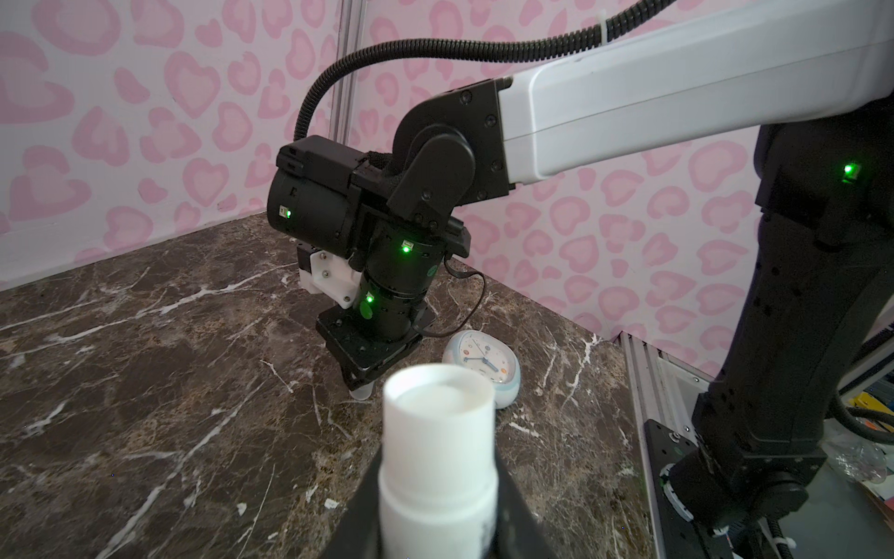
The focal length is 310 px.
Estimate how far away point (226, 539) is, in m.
0.23
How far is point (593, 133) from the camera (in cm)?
16.8
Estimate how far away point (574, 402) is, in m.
0.45
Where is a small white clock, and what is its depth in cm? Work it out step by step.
Position in the image: (473, 350)
Edge pixels: (454, 335), (518, 391)
Span in pixels = √((518 - 454)² + (391 - 335)²) = 85 px
Actual span ≈ 10.4 cm
Depth = focal length × actual span / span in pixels = 310 × 10.4 / 85 = 37.9 cm
